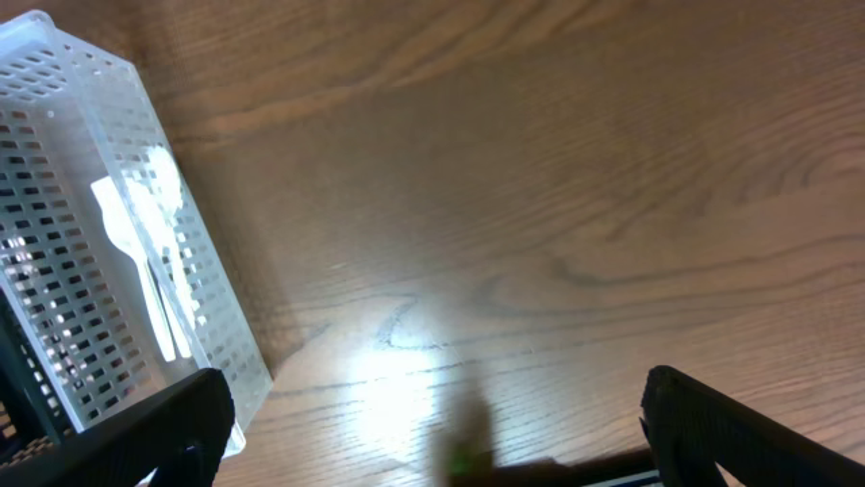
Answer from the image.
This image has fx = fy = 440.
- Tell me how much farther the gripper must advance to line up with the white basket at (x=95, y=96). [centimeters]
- Roughly 25.1 centimeters ahead of the tips.
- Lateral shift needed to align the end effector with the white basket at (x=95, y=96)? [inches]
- Close to 9.4 inches left.
